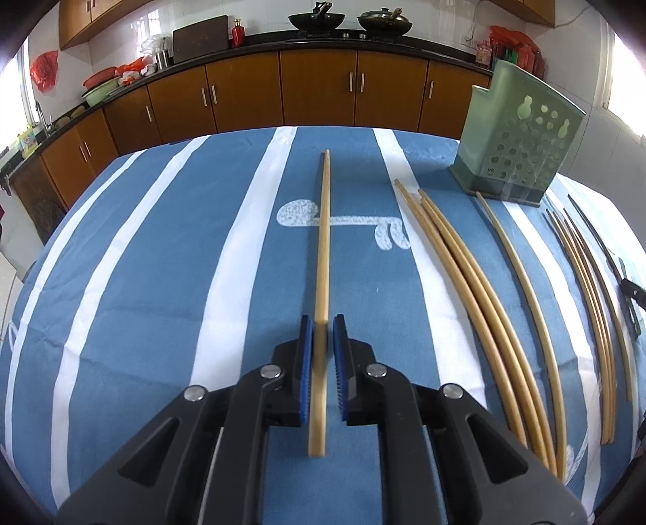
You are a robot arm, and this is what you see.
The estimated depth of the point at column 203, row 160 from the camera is 0.25m.
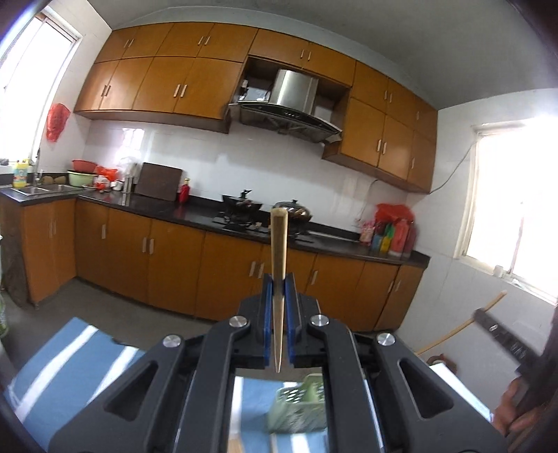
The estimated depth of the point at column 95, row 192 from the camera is 1.27m.
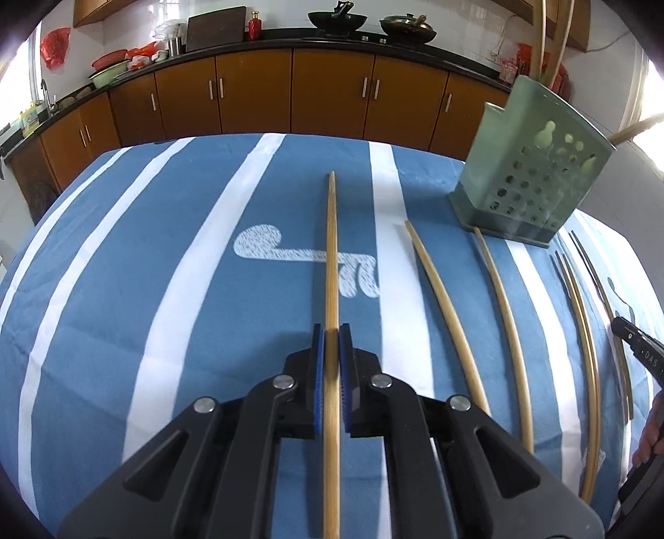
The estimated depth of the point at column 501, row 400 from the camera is 0.11m.
